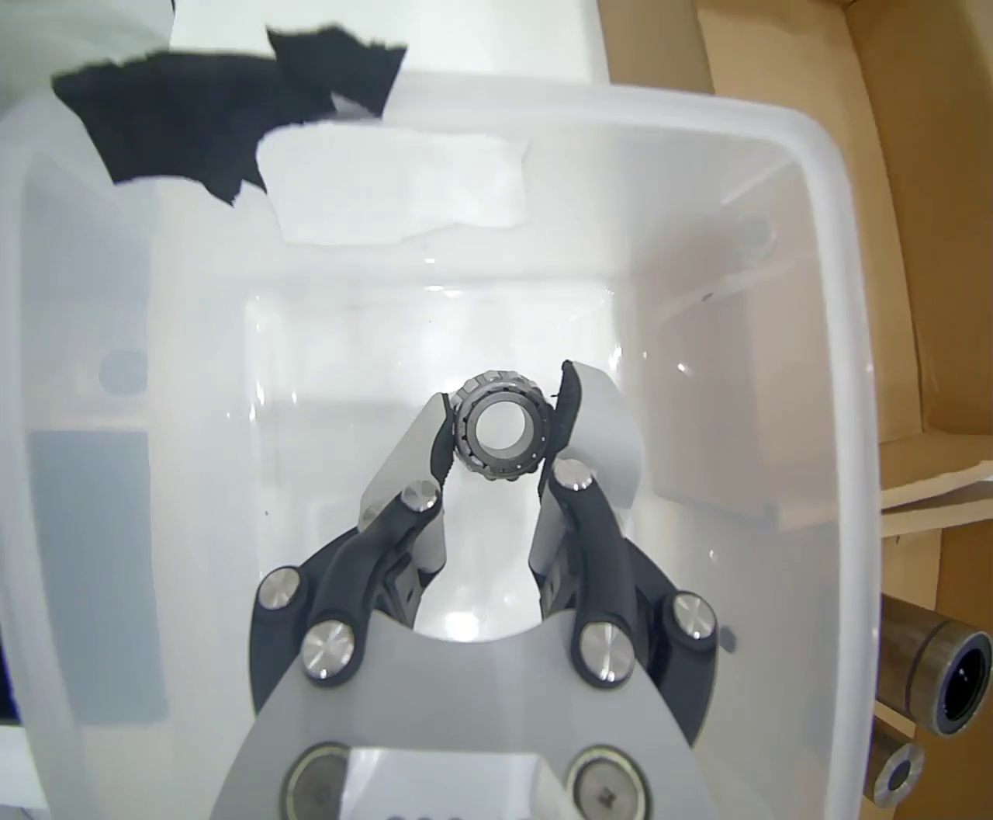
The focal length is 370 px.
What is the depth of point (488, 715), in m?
0.05
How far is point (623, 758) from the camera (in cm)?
4.5
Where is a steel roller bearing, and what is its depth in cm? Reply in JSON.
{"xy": [491, 388], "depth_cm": 11.9}
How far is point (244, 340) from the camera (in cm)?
15.5
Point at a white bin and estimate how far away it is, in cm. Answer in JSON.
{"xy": [684, 251], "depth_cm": 13.5}
